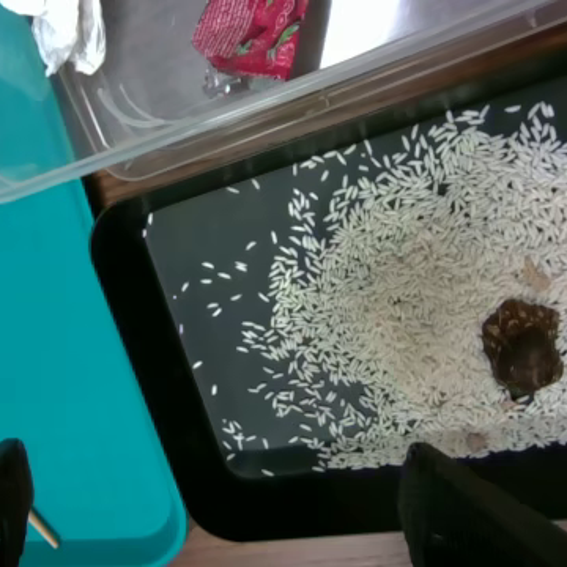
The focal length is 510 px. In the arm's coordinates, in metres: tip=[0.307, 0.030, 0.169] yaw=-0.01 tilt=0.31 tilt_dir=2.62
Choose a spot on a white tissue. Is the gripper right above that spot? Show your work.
White tissue: pixel (68, 29)
Going straight down, the gripper lands at: (307, 259)
Error right in the picture ≈ -0.111 m
Error up in the picture ≈ 0.106 m
Picture right, in the arm's axes = (cos(yaw), sin(yaw)) = (cos(-0.01), sin(-0.01)) = (1.000, -0.010)
Picture up, in the arm's axes = (-sin(yaw), cos(yaw)) = (0.010, 1.000)
Move = error right * picture right + error up * picture up = -0.111 * (1.000, -0.010) + 0.106 * (0.010, 1.000) = (-0.110, 0.107) m
Target = tip + move = (0.307, 0.030) + (-0.110, 0.107) = (0.197, 0.137) m
Distance to move = sqrt((-0.110)^2 + 0.107^2) = 0.153 m
Lined up (within 0.02 m)? 0.153 >= 0.02, so no
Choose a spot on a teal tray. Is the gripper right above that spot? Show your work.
Teal tray: pixel (8, 344)
Going straight down, the gripper lands at: (307, 259)
Error right in the picture ≈ -0.186 m
Error up in the picture ≈ -0.070 m
Picture right, in the arm's axes = (cos(yaw), sin(yaw)) = (cos(-0.01), sin(-0.01)) = (1.000, -0.010)
Picture up, in the arm's axes = (-sin(yaw), cos(yaw)) = (0.010, 1.000)
Move = error right * picture right + error up * picture up = -0.186 * (1.000, -0.010) + (-0.070) * (0.010, 1.000) = (-0.187, -0.068) m
Target = tip + move = (0.307, 0.030) + (-0.187, -0.068) = (0.120, -0.038) m
Distance to move = sqrt((-0.187)^2 + (-0.068)^2) = 0.199 m
Lined up (within 0.02 m)? 0.199 >= 0.02, so no
